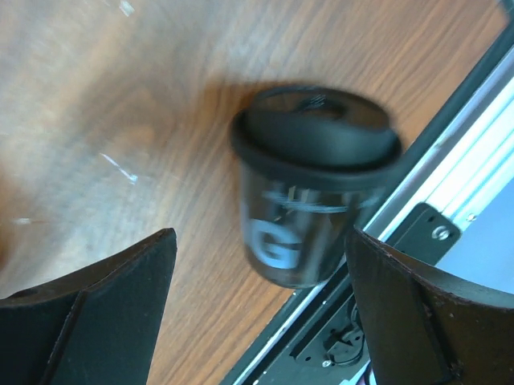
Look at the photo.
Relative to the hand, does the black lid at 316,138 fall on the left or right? Right.
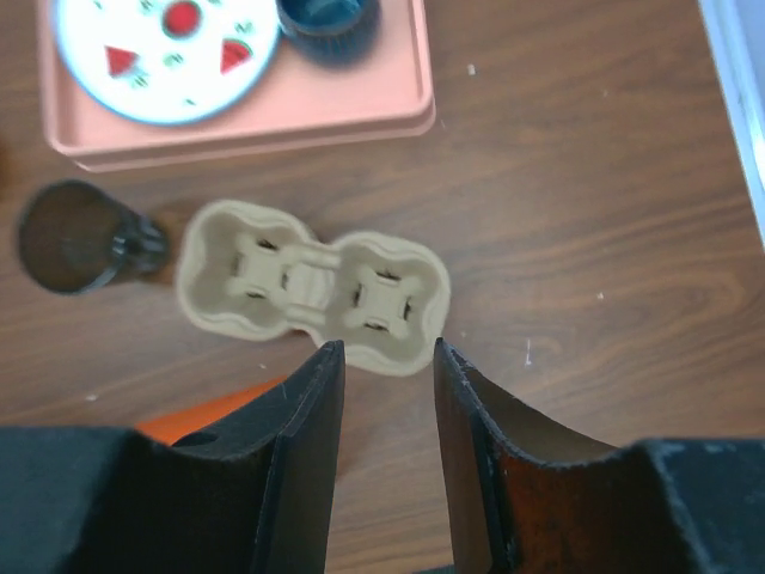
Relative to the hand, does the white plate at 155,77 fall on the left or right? Left.
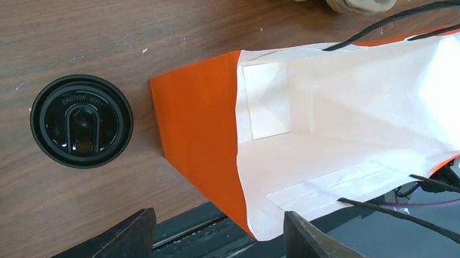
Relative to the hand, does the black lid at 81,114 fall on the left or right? Left.
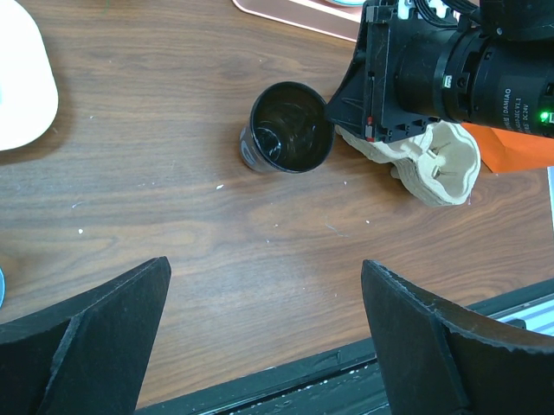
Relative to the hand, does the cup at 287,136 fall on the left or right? Right.
